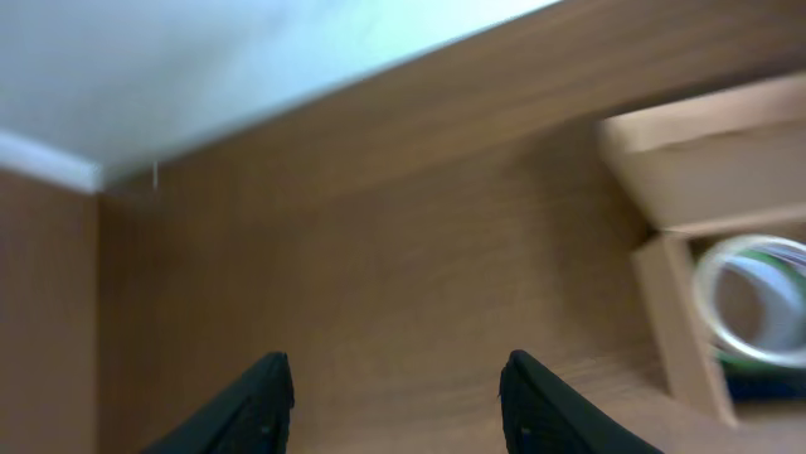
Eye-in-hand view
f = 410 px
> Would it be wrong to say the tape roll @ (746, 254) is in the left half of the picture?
yes
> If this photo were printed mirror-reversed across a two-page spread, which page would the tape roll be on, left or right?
left
